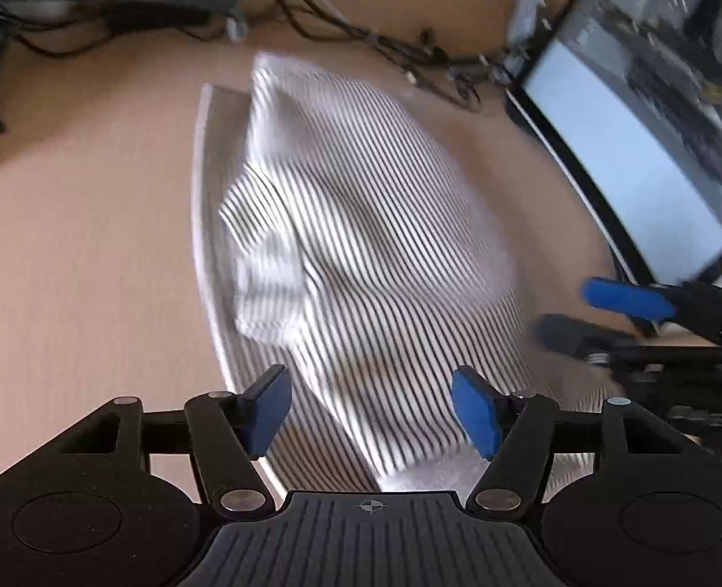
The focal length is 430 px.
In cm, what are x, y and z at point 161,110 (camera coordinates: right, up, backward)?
(-15.2, 13.6, -28.2)

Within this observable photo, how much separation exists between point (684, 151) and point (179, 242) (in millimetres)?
417

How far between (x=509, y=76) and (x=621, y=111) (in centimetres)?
19.6

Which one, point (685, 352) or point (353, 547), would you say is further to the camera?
point (685, 352)

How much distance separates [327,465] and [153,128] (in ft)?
0.824

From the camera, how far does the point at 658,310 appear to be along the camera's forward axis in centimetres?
20.5

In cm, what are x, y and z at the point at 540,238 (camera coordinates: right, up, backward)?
(15.5, 4.7, -35.1)

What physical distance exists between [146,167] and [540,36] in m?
0.483

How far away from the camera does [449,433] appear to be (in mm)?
177

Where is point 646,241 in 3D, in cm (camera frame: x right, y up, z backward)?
(25.6, 4.4, -32.7)

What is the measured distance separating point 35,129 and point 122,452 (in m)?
0.285

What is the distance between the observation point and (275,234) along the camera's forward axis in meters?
0.215

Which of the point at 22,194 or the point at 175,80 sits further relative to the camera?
the point at 175,80

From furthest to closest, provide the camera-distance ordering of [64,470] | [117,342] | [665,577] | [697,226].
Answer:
[697,226] → [117,342] → [64,470] → [665,577]

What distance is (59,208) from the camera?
8.12 inches

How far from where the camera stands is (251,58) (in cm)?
36.6

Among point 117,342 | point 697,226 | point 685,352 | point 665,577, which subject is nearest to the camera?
point 665,577

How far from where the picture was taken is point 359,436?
17.0 centimetres

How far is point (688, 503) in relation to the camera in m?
0.051

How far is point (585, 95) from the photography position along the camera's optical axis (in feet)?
1.277

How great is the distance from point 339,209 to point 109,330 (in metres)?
0.130

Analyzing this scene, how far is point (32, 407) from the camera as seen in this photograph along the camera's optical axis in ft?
0.471

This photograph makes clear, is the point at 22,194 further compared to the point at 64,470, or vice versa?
the point at 22,194
